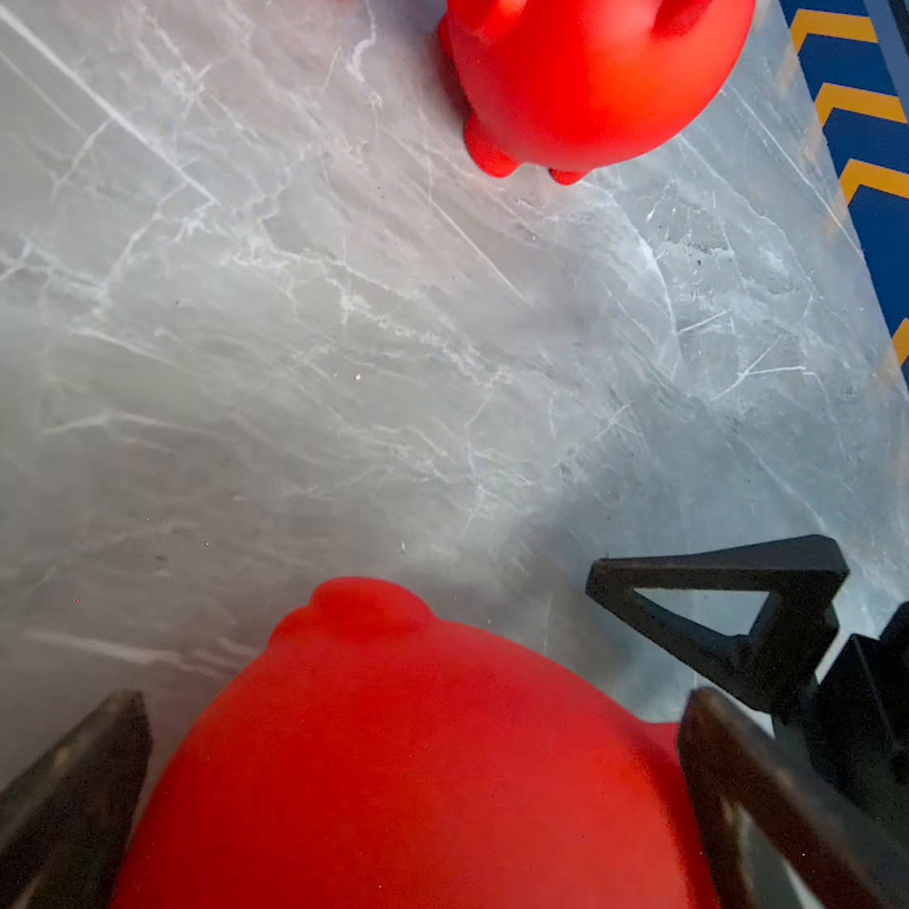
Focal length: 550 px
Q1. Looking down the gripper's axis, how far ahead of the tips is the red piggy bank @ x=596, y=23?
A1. approximately 0.137 m

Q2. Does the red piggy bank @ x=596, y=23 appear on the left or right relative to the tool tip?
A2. right

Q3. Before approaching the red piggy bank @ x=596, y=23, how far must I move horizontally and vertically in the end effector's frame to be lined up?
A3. 0.054 m right, 0.111 m up

